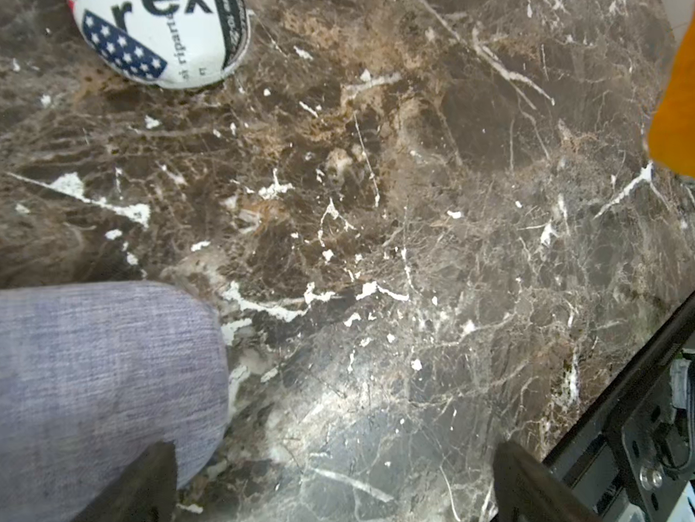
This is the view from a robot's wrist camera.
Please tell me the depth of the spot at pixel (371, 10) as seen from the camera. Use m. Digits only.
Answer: 0.201
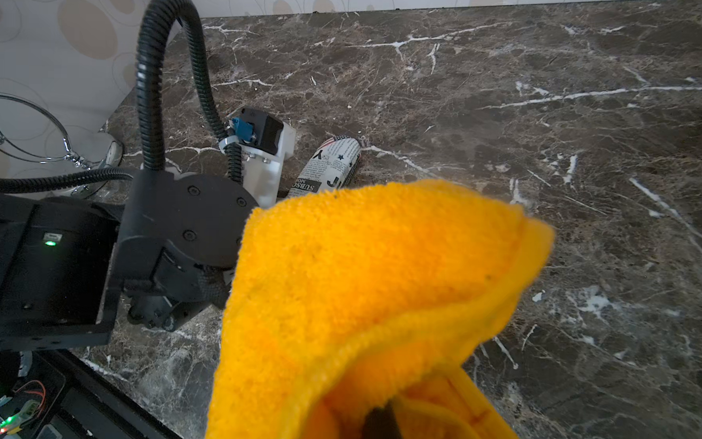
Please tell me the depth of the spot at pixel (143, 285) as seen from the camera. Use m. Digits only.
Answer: 0.141
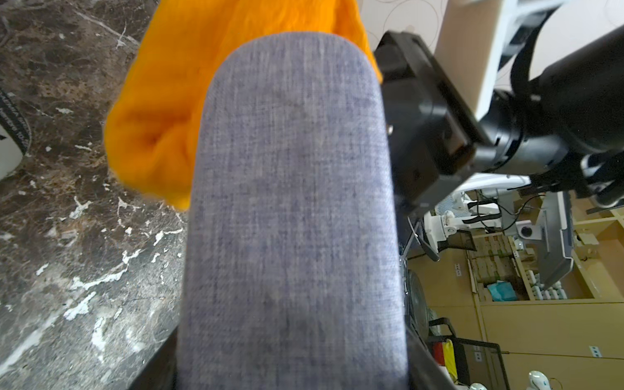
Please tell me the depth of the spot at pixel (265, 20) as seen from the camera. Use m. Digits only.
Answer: 0.106
